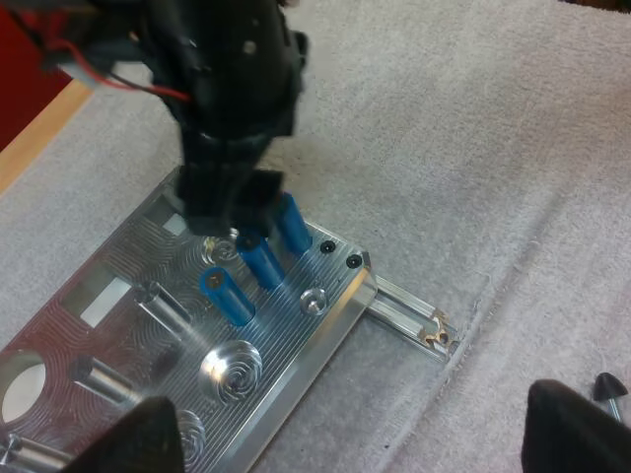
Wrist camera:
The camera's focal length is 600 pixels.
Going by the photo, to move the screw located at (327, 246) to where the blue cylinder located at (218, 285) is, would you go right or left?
left

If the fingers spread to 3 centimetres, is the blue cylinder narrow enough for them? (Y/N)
Y

